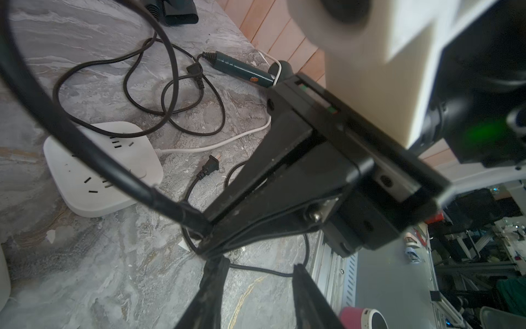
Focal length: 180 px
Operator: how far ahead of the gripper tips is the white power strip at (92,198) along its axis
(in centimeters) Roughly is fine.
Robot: I'd say 10 cm.
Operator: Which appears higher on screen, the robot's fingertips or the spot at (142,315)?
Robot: In the photo, the robot's fingertips appear higher than the spot at (142,315).
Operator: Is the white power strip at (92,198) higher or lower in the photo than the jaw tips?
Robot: The white power strip at (92,198) is higher in the photo.
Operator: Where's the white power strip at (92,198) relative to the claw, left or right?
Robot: For the white power strip at (92,198), it's left.
